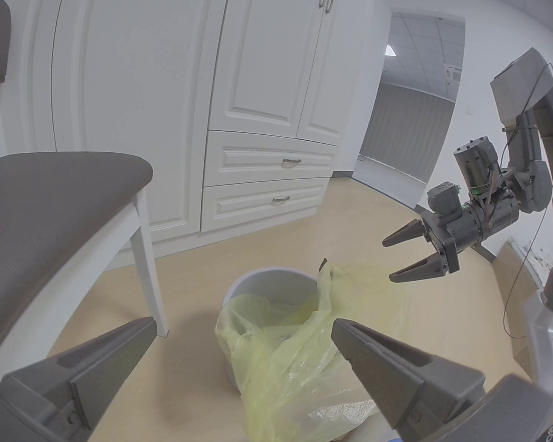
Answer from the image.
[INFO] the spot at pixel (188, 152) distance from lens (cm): 51
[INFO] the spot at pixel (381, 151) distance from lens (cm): 572
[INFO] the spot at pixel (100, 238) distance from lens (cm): 15
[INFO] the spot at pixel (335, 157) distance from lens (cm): 107
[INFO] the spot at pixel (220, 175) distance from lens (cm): 62
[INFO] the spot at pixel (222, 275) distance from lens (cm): 64
